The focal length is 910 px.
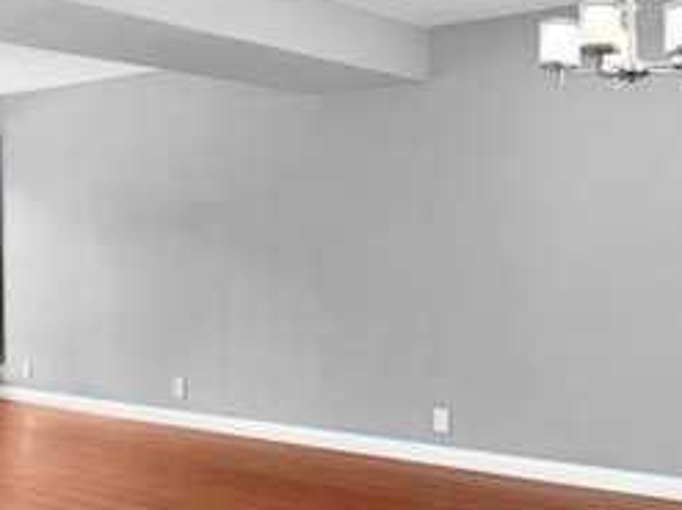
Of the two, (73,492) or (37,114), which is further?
(37,114)

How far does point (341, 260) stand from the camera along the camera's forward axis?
6.00m

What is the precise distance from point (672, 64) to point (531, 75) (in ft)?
6.60

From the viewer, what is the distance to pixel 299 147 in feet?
20.5

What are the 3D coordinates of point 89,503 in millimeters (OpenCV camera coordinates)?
(-1276, 1289, 4931)

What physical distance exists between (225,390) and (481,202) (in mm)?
2520

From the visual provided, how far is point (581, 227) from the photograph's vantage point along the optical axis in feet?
16.0

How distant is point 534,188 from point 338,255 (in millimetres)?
1508

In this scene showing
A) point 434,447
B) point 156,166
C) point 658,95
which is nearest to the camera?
point 658,95

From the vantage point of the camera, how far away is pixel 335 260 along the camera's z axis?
6.04 metres

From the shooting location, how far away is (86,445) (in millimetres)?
6363

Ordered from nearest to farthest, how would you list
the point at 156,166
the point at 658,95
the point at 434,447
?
the point at 658,95
the point at 434,447
the point at 156,166

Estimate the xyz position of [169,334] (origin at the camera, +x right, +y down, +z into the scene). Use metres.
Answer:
(-1.25, 0.60, 7.07)

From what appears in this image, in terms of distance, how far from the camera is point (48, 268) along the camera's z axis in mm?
8001

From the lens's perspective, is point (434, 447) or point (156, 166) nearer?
point (434, 447)

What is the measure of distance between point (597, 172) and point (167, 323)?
364cm

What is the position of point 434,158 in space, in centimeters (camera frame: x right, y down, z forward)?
(58, -58, 550)

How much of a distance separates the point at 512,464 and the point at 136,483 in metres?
2.12

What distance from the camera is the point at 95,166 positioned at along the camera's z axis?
7626 millimetres

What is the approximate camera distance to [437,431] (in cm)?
553

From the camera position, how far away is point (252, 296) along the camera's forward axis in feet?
21.4

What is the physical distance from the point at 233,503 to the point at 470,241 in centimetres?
196
